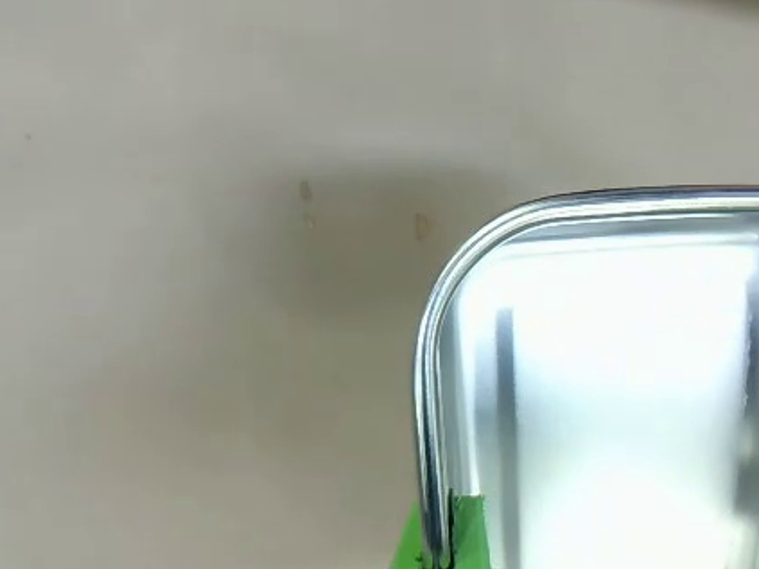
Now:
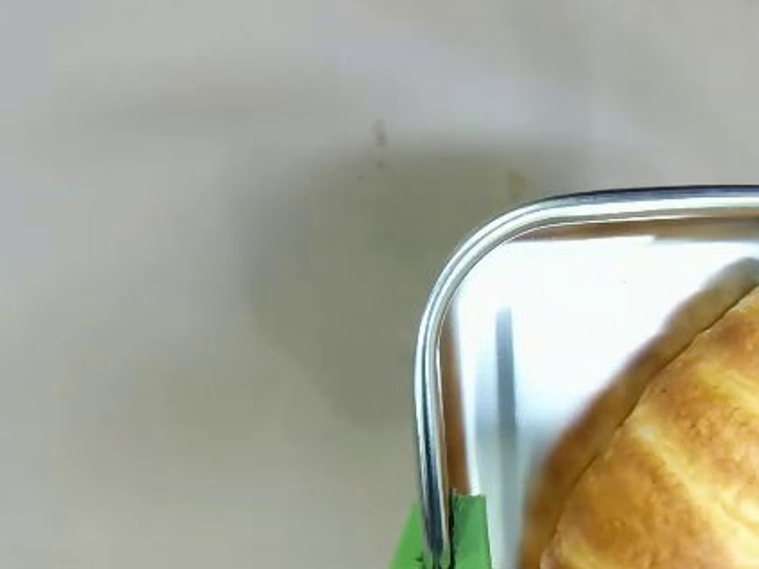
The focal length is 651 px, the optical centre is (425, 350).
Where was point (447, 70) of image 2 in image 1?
[355, 136]
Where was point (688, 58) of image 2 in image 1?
[566, 104]
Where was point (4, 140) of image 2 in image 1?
[4, 209]
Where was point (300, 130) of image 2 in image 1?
[238, 193]
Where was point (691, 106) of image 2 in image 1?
[571, 146]
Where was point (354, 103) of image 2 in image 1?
[280, 168]
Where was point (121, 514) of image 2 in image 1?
[109, 513]
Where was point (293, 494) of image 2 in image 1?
[249, 491]
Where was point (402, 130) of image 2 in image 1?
[321, 187]
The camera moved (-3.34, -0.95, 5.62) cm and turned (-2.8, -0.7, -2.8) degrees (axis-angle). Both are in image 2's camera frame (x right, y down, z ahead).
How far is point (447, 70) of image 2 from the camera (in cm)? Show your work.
In image 1: (355, 136)
Lens distortion: too large to triangulate
Depth ≈ 24.0 cm
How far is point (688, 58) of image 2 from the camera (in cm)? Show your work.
In image 1: (566, 104)
Lens distortion: too large to triangulate
Depth ≈ 25.5 cm
